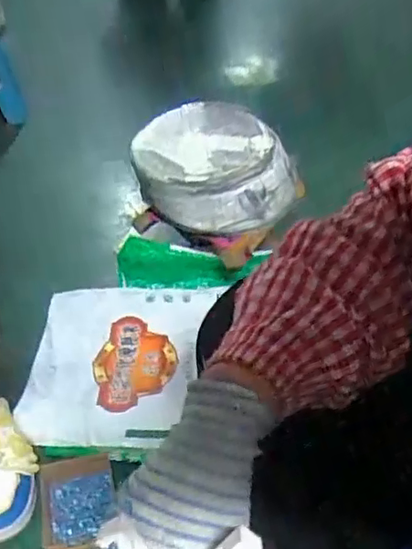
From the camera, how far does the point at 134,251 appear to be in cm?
109.7

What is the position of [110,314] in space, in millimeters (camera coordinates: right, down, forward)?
(-177, 74, 1087)

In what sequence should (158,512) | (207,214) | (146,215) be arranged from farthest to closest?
(146,215)
(207,214)
(158,512)

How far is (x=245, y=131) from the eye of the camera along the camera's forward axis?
3.943 ft

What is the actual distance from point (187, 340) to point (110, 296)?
0.19m

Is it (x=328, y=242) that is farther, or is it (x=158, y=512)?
(x=328, y=242)

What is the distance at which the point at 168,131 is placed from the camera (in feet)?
3.84

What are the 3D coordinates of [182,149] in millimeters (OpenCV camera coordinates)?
(-44, -231, 1128)

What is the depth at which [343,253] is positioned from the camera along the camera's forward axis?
36.5 centimetres

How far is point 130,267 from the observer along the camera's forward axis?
1.11 m

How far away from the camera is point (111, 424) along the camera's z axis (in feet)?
2.94

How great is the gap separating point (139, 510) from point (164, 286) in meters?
0.85

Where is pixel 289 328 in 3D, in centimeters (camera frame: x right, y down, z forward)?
(4.9, 3.2, 34.1)

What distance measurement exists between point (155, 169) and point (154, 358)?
0.35 metres

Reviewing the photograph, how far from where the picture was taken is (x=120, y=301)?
3.635ft

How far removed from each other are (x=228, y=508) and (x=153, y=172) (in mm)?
873

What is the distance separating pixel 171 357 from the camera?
1005 mm

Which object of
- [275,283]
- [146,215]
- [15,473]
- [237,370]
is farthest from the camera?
[146,215]

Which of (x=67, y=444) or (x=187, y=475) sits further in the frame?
(x=67, y=444)

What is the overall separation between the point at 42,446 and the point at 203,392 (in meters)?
0.61

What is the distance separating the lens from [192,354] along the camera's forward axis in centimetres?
100.1

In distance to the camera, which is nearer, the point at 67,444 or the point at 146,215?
the point at 67,444

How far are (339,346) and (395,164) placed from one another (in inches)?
5.14
